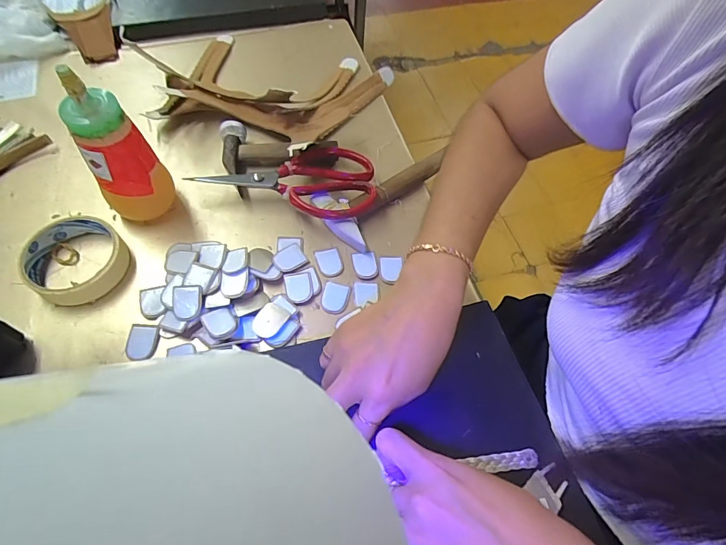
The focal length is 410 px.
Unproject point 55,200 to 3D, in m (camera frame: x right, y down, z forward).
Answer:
(-0.330, -0.078, 0.445)

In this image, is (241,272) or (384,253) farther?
(384,253)

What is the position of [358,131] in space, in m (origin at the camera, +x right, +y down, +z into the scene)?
(-0.006, -0.178, 0.521)

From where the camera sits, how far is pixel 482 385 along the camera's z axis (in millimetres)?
357

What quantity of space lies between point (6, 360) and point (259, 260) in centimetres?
21.9

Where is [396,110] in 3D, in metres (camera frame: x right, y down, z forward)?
(0.125, -0.615, 1.573)

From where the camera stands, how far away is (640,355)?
202mm

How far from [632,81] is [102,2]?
0.695 metres

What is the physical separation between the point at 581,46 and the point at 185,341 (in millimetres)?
382

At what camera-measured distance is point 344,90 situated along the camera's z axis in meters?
0.549

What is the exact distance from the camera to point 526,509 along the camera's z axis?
0.243 meters

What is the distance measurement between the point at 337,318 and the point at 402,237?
11.9 cm

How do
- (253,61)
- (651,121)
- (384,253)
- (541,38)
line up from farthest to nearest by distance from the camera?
(541,38), (253,61), (384,253), (651,121)

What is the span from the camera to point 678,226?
17.7 centimetres

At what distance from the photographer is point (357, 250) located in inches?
17.20

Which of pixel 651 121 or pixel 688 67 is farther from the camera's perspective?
pixel 651 121

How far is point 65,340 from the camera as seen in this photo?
0.374 meters

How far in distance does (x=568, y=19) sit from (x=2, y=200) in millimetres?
2200

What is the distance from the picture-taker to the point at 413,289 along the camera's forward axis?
31.0 cm

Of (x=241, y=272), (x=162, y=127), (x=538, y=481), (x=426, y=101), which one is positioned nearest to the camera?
(x=538, y=481)

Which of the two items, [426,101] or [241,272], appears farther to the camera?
[426,101]

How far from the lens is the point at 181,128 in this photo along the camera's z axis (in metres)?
0.505

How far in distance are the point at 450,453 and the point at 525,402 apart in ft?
0.266
